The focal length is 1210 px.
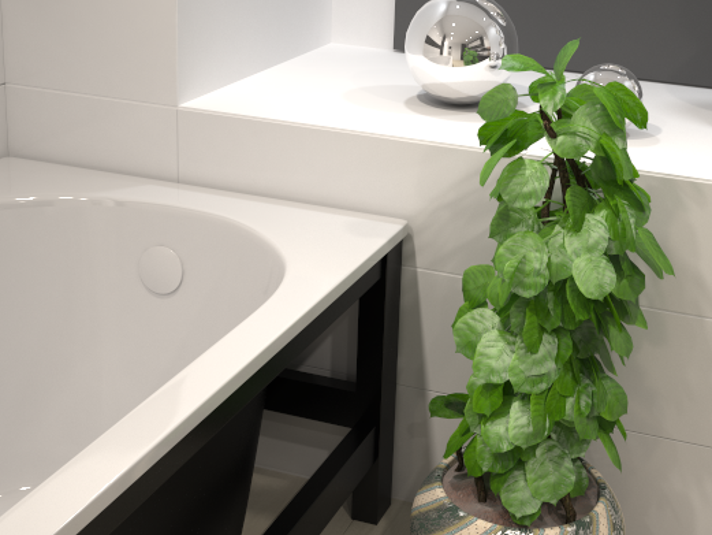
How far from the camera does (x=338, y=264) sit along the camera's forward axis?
230cm

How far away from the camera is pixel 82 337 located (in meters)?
2.72

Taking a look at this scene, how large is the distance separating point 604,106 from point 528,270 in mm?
315

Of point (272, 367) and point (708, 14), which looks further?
point (708, 14)

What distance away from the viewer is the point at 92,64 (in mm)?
2736

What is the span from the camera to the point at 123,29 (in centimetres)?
267

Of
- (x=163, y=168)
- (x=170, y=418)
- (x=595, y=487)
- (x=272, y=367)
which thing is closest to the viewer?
(x=170, y=418)

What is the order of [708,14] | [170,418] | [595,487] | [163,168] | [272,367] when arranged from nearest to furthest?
[170,418] < [272,367] < [595,487] < [163,168] < [708,14]

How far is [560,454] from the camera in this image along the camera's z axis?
2224 millimetres

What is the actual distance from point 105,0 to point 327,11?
84 centimetres

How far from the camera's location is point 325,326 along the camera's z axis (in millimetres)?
2251

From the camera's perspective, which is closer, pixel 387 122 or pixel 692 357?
pixel 692 357

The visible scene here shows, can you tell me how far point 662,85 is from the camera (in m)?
3.05

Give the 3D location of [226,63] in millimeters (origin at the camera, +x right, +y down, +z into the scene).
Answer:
(-307, -481, 2860)

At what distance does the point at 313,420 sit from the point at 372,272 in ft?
1.73

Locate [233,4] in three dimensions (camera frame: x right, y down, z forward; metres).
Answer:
(-0.29, -0.62, 2.84)

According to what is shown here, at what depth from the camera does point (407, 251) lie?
259 cm

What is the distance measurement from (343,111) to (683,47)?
0.95m

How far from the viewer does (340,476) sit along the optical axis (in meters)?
2.47

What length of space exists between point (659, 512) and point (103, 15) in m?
1.61

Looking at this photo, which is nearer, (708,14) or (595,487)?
(595,487)

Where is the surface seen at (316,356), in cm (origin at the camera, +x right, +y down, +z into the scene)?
(-9, 20, 276)

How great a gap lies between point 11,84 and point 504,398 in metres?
1.40
